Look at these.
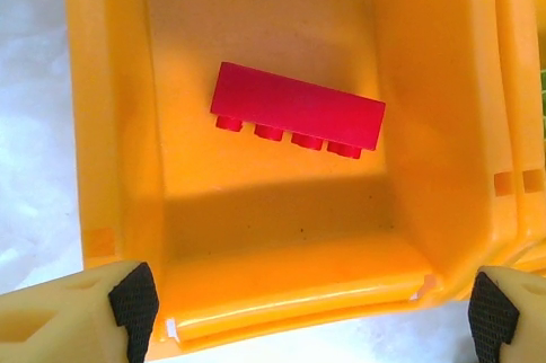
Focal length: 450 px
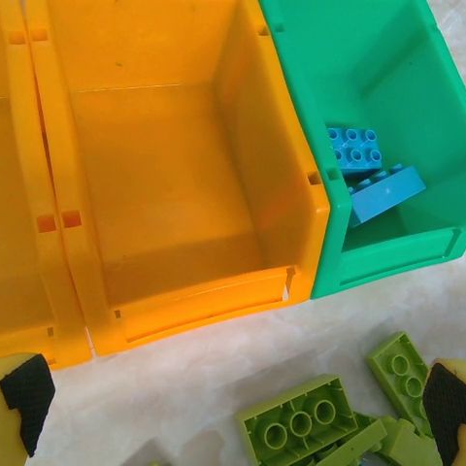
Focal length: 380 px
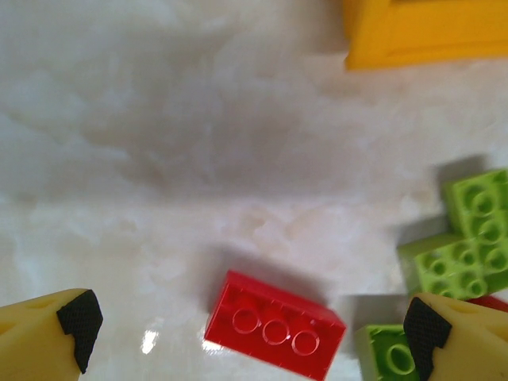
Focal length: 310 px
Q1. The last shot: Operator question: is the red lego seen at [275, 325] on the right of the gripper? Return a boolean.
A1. True

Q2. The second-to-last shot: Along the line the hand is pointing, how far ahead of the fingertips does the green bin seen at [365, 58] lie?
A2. 25.6 centimetres.

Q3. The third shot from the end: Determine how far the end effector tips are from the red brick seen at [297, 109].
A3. 8.4 centimetres, roughly.

